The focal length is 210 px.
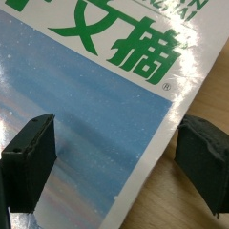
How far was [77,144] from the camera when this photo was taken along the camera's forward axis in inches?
3.47

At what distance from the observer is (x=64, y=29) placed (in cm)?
11.6

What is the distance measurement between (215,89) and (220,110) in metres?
0.02

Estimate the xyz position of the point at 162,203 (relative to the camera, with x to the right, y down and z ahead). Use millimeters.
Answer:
(25, 47, 111)

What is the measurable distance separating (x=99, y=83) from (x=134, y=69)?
1.7 cm

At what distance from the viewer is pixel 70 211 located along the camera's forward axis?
0.260ft

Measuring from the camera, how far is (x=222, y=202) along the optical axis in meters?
0.07

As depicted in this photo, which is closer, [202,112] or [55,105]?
[55,105]

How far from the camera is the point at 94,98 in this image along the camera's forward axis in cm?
9.4

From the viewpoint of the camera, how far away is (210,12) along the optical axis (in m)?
0.10

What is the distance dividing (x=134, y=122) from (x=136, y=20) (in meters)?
0.05

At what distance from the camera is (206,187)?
75mm

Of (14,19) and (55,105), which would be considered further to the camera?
(14,19)

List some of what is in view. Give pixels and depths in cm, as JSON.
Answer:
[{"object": "cover", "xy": [64, 72], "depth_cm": 10.1}]

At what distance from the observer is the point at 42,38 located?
115 millimetres

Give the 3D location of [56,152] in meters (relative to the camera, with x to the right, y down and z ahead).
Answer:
(-0.025, 0.016, 0.088)

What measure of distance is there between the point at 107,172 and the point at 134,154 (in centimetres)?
1.3

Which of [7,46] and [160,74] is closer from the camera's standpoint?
[160,74]
